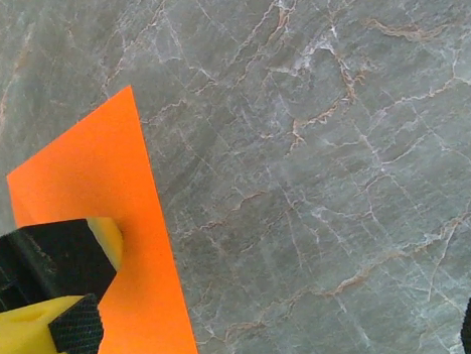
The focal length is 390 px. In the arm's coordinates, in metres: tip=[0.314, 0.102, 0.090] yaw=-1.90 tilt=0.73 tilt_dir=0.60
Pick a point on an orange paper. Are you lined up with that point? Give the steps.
Orange paper: pixel (94, 171)
Where the gripper would land if lowered straight down: (393, 251)
Error right in the image ≈ -0.205 m
Error up in the image ≈ 0.026 m
Image right, in the arm's axes = (cos(yaw), sin(yaw)) = (cos(-1.90), sin(-1.90)) = (-0.323, -0.946)
Image up, in the arm's axes = (-sin(yaw), cos(yaw)) = (0.946, -0.323)
Move = error right × image right + error up × image up = -0.205 × (-0.323, -0.946) + 0.026 × (0.946, -0.323) = (0.091, 0.186) m
Target = tip + move = (0.314, 0.102) + (0.091, 0.186) = (0.405, 0.288) m
Length of the move = √(0.091² + 0.186²) = 0.207 m
Lined up (within 0.02 m)? 0.207 ≥ 0.02, so no
